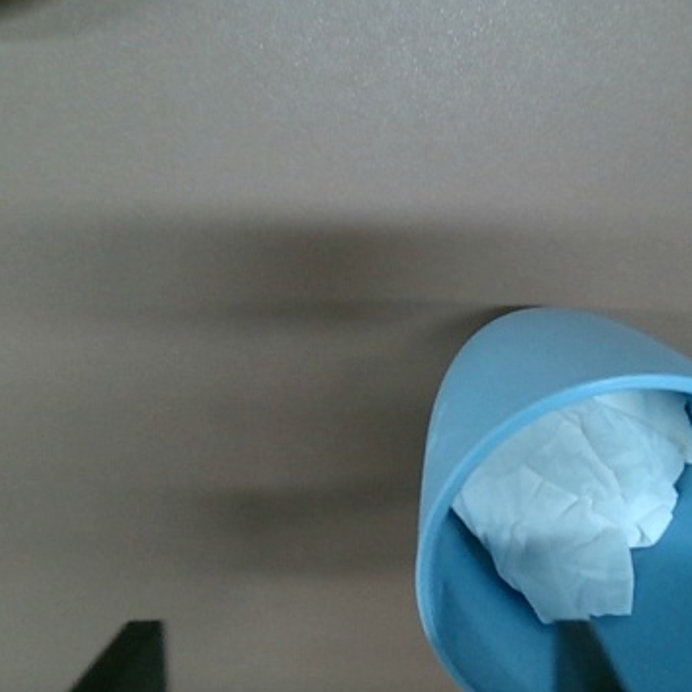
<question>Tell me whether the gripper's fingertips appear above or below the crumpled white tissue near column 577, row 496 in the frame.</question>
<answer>below</answer>
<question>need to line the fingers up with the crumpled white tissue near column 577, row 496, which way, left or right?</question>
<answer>right</answer>
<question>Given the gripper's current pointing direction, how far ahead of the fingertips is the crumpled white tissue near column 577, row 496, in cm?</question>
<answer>around 3.0cm</answer>
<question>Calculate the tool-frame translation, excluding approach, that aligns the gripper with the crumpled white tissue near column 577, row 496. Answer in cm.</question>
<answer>right: 5.3cm, up: 2.5cm</answer>
